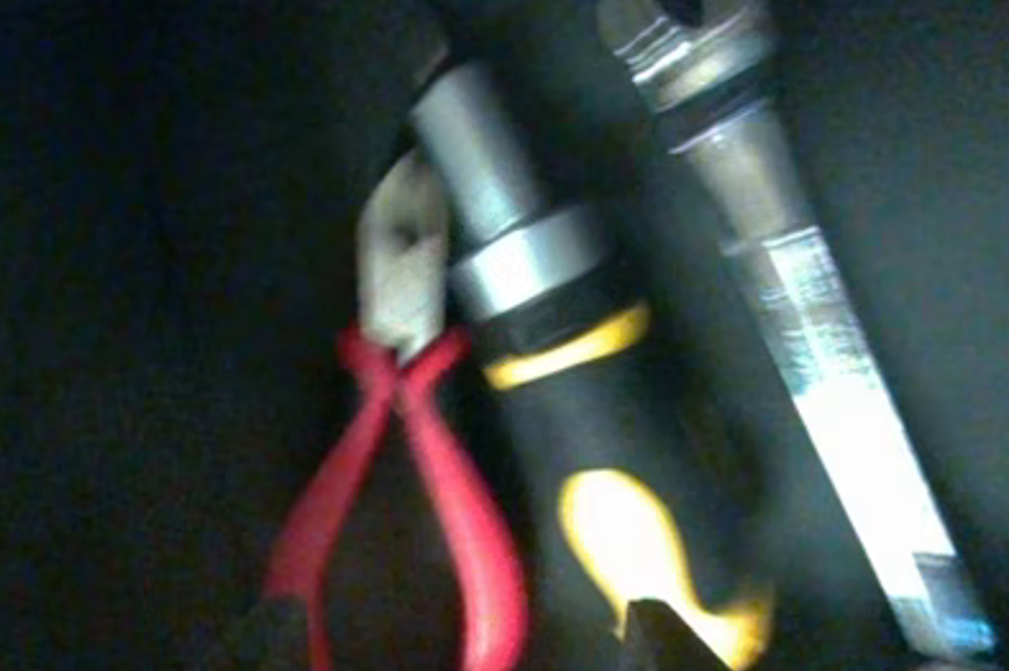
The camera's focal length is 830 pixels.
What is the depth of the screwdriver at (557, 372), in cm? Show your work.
True size ≈ 2.6 cm
Endpoints: (499, 400), (645, 332)
Size in pixels = √((645 - 499)² + (400 - 332)²) = 161 px
Depth = focal length × true size / size in pixels = 830 × 2.6 / 161 = 13.4 cm
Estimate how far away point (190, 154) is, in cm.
14.3
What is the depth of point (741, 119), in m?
0.134
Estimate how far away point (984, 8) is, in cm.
13.3
